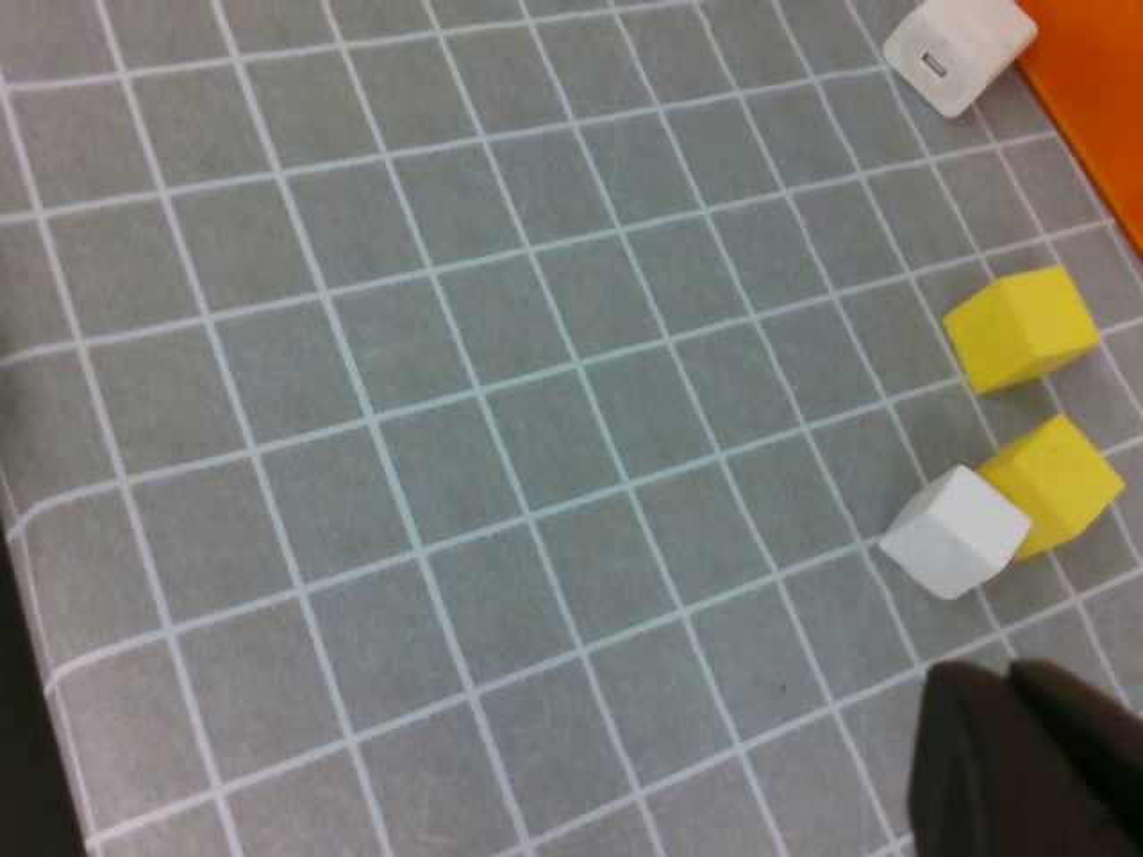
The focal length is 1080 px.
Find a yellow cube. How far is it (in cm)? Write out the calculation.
Position in the image: (1026, 322)
Edge pixels: (997, 283), (1042, 374)
Size in pixels = sqrt((1042 - 997)**2 + (374 - 283)**2) = 102 px
True size ~ 4.2 cm
Depth = focal length * true size / size in pixels = 1080 * 4.2 / 102 = 44.5 cm
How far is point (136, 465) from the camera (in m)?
0.342
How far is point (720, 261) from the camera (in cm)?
43.1
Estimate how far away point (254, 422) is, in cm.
35.7
